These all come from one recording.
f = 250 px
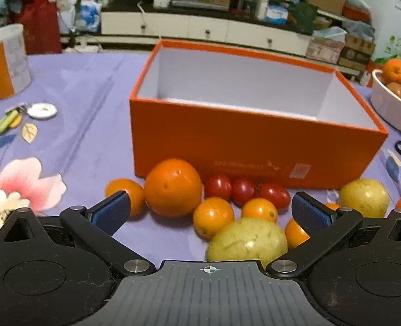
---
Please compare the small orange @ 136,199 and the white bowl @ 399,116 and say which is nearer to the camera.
small orange
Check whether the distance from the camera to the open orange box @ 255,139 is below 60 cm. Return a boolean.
True
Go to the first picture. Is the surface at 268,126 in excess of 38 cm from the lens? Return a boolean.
False
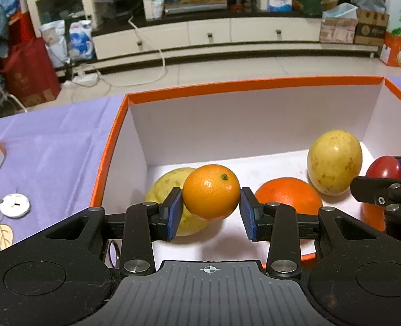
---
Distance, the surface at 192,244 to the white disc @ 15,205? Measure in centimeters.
23.5
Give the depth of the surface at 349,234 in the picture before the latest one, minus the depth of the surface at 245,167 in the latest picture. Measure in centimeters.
-20.6
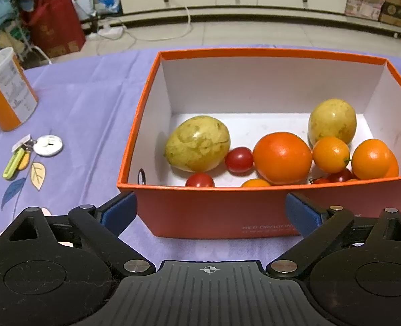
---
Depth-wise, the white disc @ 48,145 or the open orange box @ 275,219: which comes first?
open orange box
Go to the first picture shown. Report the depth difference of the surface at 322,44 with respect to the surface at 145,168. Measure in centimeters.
115.0
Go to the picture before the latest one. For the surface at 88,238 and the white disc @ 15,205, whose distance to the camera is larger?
white disc @ 15,205
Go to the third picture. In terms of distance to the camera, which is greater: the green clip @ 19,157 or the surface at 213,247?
green clip @ 19,157
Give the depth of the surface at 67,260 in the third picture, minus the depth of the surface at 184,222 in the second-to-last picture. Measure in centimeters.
-13.5
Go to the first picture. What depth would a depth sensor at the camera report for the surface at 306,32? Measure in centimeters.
136.9
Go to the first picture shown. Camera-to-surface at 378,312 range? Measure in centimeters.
3.9
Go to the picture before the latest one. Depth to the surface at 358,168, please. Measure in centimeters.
21.3
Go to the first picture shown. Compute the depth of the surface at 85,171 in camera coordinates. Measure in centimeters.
28.0
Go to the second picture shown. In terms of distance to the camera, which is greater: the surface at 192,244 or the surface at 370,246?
surface at 192,244
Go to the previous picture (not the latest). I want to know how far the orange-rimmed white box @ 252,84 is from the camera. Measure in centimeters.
22.5
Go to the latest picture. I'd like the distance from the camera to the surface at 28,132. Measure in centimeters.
35.6
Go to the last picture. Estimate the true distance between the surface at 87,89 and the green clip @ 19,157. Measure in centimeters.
17.2
